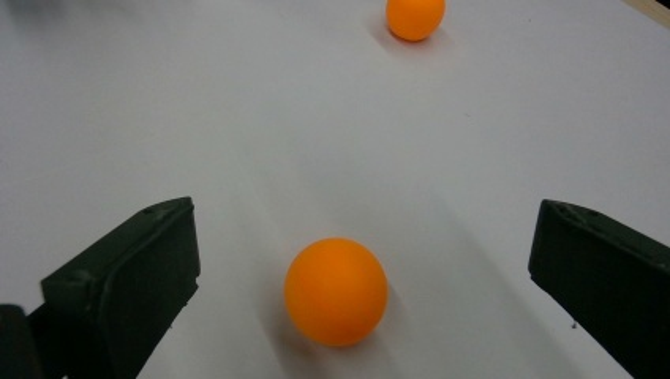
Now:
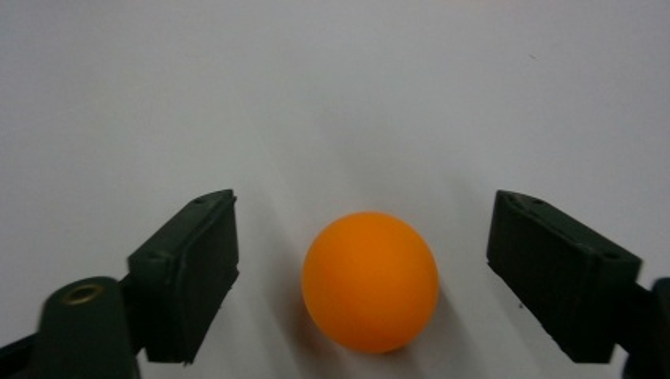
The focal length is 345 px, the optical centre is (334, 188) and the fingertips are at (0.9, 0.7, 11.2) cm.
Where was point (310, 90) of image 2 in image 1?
[290, 141]
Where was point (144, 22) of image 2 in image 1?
[152, 86]
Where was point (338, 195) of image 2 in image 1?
[314, 224]
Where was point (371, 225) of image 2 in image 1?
[337, 246]
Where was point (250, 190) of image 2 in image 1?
[239, 221]
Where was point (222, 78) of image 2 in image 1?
[216, 131]
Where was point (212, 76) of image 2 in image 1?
[208, 130]
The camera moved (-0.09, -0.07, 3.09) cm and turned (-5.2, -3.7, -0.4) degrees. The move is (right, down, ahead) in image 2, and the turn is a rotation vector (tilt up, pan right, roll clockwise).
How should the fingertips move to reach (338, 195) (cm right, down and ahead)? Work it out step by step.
In image 1: (314, 224)
Lens distortion: small
Corrected for the turn = (314, 224) rotated by (5.2, 3.7, 0.4) degrees = (336, 192)
Shift in y = 192 − 195 = -3 px, too small to triangulate
Estimated depth ≈ 13.3 cm
Right of the camera = (x − centre x) × depth ÷ focal length = (338 − 334) × 13.3 ÷ 345 = 0.2 cm
Down from the camera = (y − centre y) × depth ÷ focal length = (195 − 188) × 13.3 ÷ 345 = 0.3 cm
Offset = (right, down, depth) − fingertips = (0.2, 0.3, 13.3) − (0.9, 0.7, 11.2) = (-0.7, -0.4, 2.1) cm
Would closing now pinch that exact spot? no
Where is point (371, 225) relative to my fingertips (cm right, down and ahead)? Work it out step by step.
In image 1: (337, 246)
Lens distortion: small
Corrected for the turn = (337, 246) rotated by (5.2, 3.7, 0.4) degrees = (359, 214)
Shift in x = 359 − 371 = -12 px
Pixels from centre = 359 − 334 = 25 px
Depth = (focal length × move right − pixels from centre × move ahead) ÷ shift = (345 × (-0.09) − 25 × 3.09) ÷ (-12) = (-31.05 − 77.25) ÷ (-12) = -108.3 ÷ (-12) = 9.0 cm
Right of the camera = (x − centre x) × depth ÷ focal length = (371 − 334) × 9.0 ÷ 345 = 1.0 cm
Down from the camera = (y − centre y) × depth ÷ focal length = (225 − 188) × 9.0 ÷ 345 = 1.0 cm
Offset = (right, down, depth) − fingertips = (1.0, 1.0, 9.0) − (0.9, 0.7, 11.2) = (0.1, 0.3, -2.2) cm
Would closing now pinch that exact spot? yes
